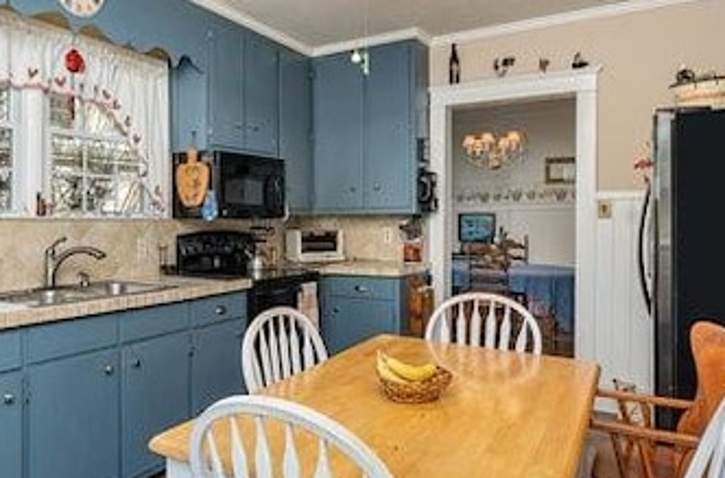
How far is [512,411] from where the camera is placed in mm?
1660

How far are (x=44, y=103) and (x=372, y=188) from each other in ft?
7.74

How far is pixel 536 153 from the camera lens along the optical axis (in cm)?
746

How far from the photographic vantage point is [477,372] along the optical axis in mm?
2048

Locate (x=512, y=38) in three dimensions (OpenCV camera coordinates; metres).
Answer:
(0.99, -1.38, 4.25)

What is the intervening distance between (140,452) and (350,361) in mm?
1227

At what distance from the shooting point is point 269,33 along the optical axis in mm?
4056

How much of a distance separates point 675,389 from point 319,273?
2185mm

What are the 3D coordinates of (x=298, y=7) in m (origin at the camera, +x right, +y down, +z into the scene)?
(-0.42, -1.46, 3.67)

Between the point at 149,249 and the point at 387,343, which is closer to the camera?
the point at 387,343

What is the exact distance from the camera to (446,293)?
462 centimetres

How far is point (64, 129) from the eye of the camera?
2853 millimetres

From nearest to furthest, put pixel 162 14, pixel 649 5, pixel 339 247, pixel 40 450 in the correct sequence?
1. pixel 40 450
2. pixel 162 14
3. pixel 649 5
4. pixel 339 247

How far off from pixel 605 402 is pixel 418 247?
5.09ft

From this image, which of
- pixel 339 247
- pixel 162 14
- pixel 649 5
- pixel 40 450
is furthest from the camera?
pixel 339 247

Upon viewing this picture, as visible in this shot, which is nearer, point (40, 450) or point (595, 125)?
point (40, 450)

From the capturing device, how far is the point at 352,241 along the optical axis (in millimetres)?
4814

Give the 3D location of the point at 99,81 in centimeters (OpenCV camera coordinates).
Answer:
(-143, -85, 301)

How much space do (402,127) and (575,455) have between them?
314 centimetres

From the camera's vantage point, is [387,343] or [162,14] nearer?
[387,343]

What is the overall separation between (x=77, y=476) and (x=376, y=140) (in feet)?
9.67

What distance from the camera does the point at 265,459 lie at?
42.5 inches

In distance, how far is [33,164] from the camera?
268cm
